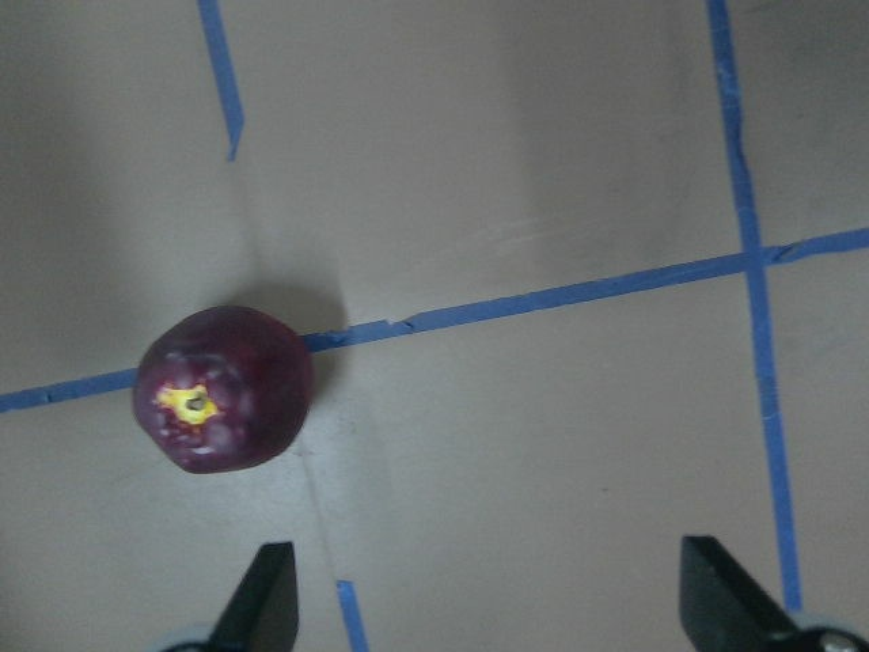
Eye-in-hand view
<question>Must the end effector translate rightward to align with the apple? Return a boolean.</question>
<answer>False</answer>
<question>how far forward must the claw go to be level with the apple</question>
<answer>109 mm</answer>
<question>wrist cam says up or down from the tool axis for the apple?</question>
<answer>Up</answer>
